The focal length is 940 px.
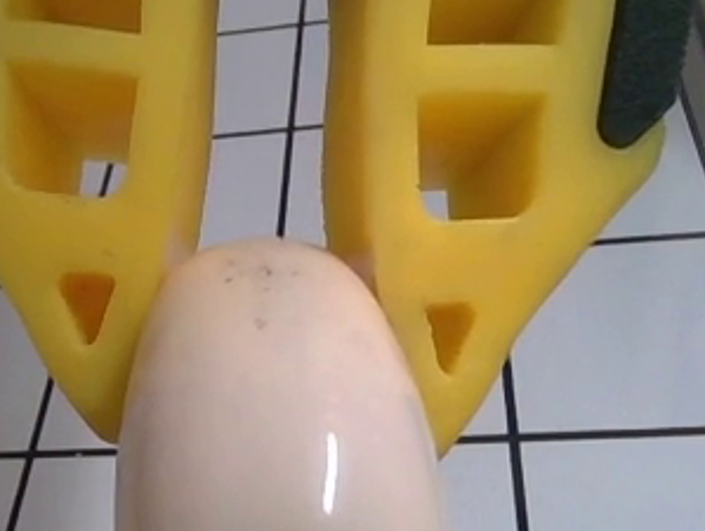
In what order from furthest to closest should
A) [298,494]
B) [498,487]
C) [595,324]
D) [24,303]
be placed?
[595,324] → [498,487] → [24,303] → [298,494]

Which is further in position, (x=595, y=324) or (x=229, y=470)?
(x=595, y=324)

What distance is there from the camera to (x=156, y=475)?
59 millimetres

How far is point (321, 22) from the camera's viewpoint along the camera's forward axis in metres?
0.575

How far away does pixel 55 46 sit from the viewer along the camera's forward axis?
73 millimetres

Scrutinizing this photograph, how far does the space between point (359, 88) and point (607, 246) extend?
0.363 m

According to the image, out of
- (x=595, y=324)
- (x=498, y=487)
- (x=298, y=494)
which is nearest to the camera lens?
(x=298, y=494)

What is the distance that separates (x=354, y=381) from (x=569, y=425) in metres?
0.317

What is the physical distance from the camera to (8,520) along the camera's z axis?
36.3cm

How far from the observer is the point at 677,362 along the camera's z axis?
1.244ft

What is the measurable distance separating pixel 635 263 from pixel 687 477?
0.105 metres

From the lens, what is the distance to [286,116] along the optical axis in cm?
51.8

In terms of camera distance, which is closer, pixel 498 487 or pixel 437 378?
pixel 437 378

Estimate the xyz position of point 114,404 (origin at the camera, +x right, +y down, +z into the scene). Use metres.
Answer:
(-0.021, 0.012, 0.080)

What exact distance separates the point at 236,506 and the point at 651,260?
38.5 centimetres

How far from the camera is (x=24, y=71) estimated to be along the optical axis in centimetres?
7.5

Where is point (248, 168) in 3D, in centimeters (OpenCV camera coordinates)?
(-5.5, -5.1, 49.3)

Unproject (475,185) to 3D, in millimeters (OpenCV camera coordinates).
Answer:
(12, -8, 93)

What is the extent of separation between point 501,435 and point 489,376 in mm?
290

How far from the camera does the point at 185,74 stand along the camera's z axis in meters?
0.075

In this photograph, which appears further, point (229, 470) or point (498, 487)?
point (498, 487)

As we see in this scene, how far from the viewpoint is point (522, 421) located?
369 mm

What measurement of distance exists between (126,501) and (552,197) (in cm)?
4.3
